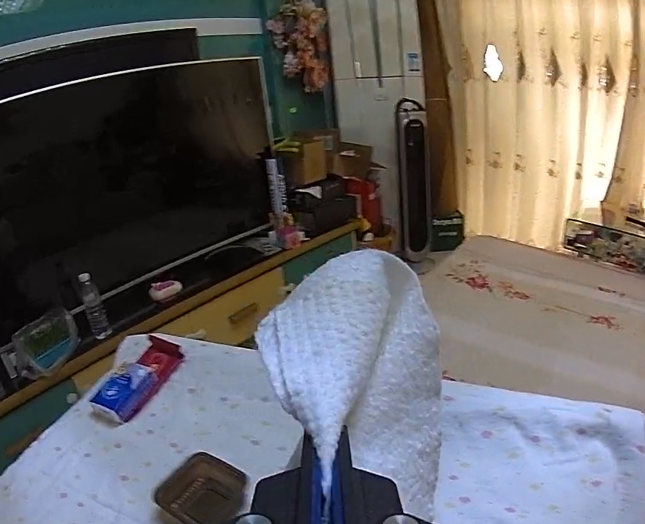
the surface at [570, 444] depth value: 34.8 centimeters.
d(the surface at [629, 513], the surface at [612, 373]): 114.2 centimeters.
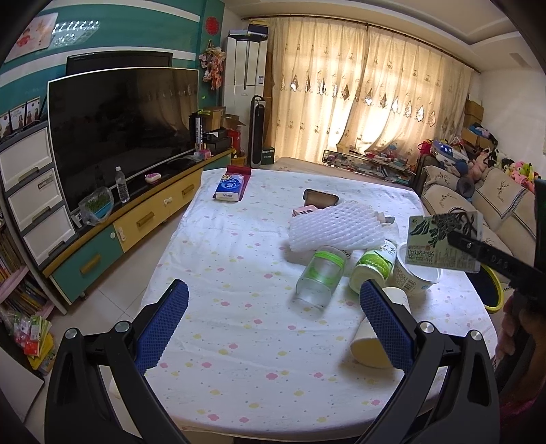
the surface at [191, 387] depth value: 15.8 centimeters.
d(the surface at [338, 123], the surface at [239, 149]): 138.8 centimeters.
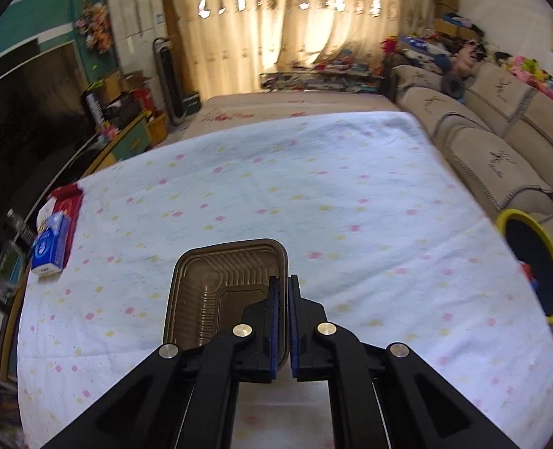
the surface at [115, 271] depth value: 18.4 centimeters.
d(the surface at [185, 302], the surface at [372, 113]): 35.5 centimeters.
